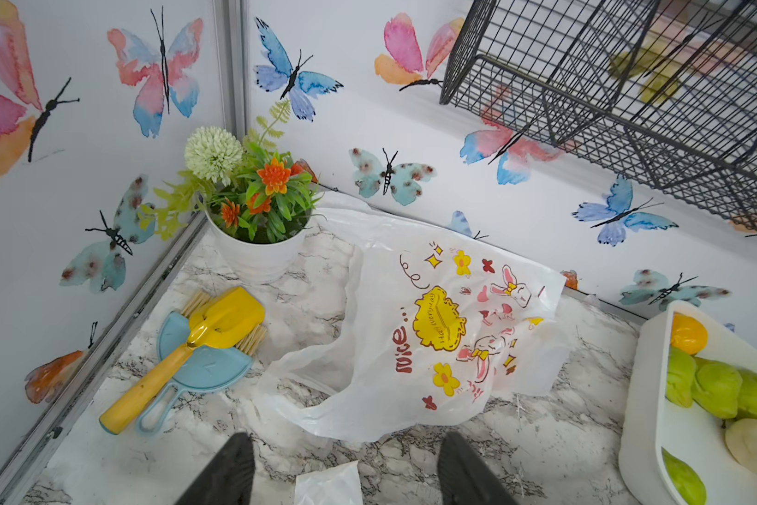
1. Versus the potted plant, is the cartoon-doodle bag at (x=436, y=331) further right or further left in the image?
right
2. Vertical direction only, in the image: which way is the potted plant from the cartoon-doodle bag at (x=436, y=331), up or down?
up
